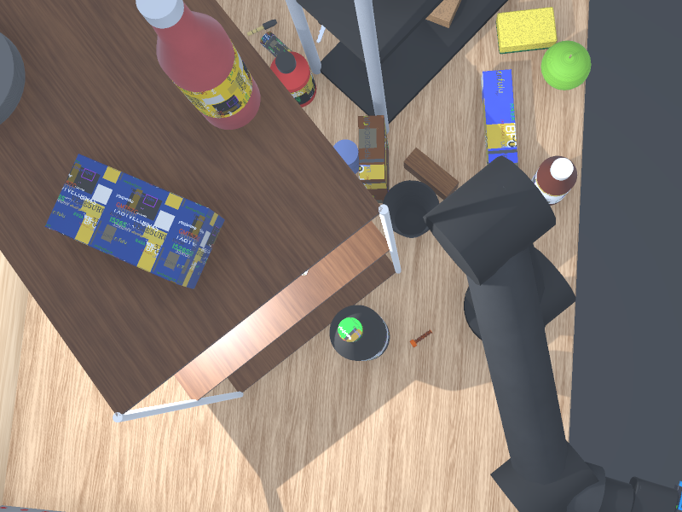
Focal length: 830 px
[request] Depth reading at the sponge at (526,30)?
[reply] roughly 132 cm
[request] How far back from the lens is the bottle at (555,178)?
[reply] roughly 119 cm
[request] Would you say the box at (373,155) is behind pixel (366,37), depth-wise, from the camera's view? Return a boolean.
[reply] true
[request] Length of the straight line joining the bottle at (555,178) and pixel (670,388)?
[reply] roughly 89 cm
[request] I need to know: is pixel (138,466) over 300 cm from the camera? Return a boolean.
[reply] false
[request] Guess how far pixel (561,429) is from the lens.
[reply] roughly 106 cm
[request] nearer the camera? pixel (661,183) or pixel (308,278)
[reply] pixel (308,278)
